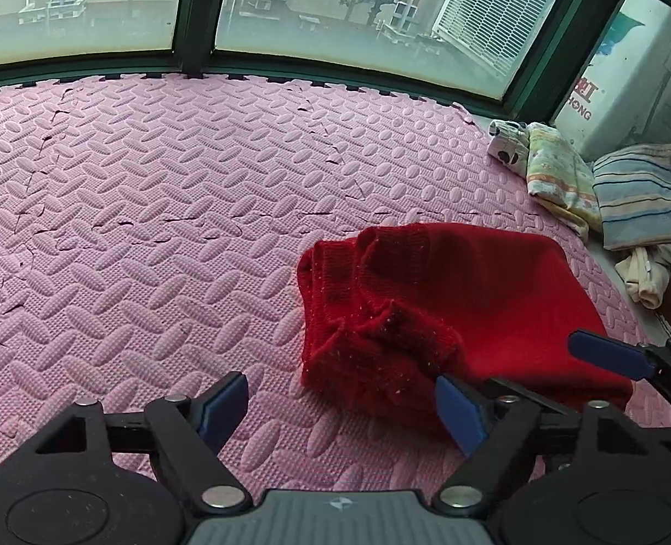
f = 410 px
[INFO] measured distance point 407,406 to point 344,463 (cm): 5.0
[INFO] farther from viewpoint point 116,34 vs point 344,463: point 116,34
[INFO] point 370,471 compared to point 255,26, nearer: point 370,471
[INFO] distance point 255,26 to point 116,34 (cm): 19.9
[INFO] point 361,36 observed depth (cm): 56.0
[INFO] farther object (point 452,247 | point 407,406): point 452,247
